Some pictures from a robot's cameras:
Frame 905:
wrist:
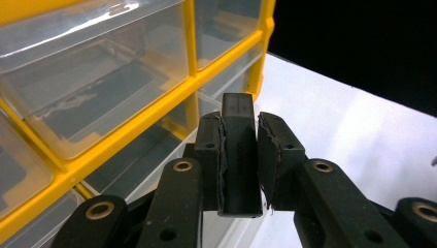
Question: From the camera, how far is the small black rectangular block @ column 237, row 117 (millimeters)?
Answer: Approx. 95 mm.

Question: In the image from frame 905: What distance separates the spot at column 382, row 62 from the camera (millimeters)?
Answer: Approx. 532 mm.

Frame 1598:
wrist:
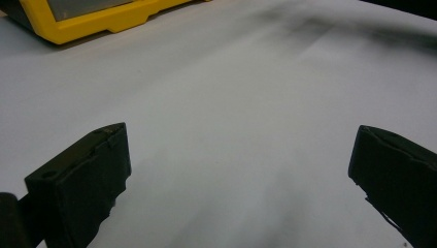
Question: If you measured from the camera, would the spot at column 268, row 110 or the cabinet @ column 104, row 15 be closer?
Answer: The spot at column 268, row 110.

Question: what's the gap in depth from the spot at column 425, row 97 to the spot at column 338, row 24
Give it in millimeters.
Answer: Approx. 127 mm.

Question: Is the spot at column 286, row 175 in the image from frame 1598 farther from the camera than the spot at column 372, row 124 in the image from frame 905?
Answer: No.

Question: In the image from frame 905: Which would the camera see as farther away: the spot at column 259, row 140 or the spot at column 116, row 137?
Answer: The spot at column 116, row 137.

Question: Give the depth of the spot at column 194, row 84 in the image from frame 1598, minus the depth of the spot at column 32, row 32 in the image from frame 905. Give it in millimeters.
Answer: 132 mm.

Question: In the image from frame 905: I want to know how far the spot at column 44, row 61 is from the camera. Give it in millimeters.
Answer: Approx. 100 mm.

